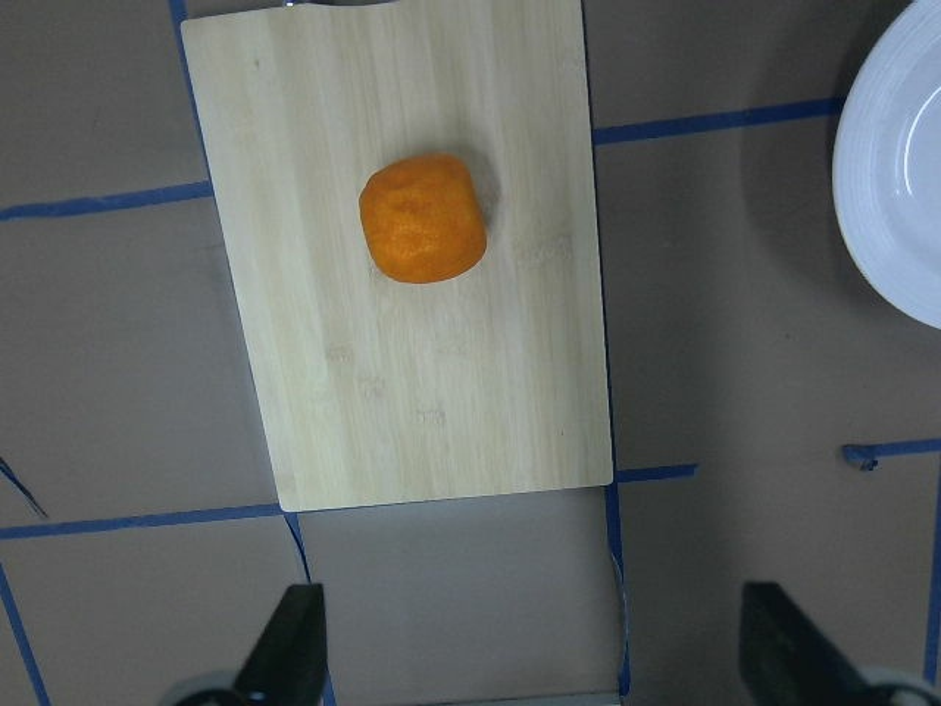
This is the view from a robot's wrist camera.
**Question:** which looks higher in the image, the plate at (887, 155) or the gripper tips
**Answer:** the plate at (887, 155)

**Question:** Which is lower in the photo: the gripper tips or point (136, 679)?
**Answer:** point (136, 679)

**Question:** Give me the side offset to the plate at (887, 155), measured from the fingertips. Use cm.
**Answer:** right 23.3 cm

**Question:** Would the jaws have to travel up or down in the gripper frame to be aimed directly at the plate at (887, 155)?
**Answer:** up

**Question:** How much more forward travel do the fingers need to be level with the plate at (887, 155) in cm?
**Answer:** 26.8 cm

